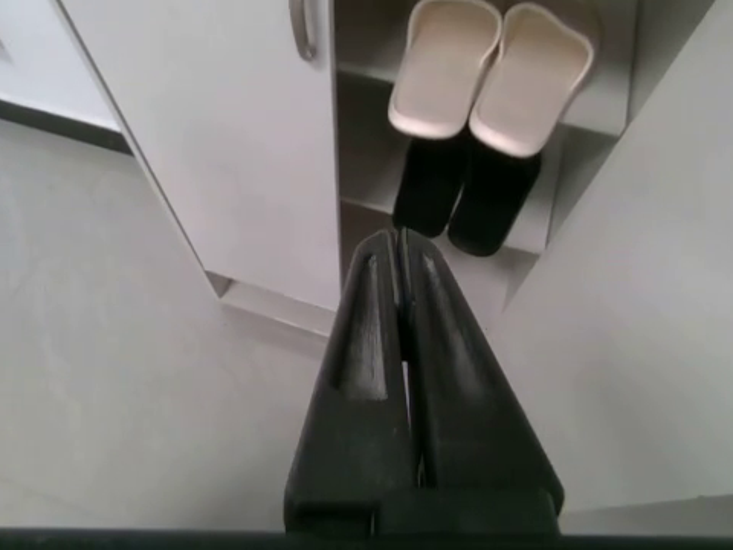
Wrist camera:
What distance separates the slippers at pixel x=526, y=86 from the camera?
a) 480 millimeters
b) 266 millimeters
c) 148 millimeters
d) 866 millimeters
a)
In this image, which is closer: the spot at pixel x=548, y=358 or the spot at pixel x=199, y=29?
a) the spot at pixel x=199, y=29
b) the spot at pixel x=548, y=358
a)
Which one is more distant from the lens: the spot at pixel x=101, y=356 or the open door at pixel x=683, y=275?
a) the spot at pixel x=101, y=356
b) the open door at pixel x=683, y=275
a)
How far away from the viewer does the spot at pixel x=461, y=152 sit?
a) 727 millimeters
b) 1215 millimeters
a)
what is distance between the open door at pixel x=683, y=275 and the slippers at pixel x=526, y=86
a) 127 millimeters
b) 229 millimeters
b)
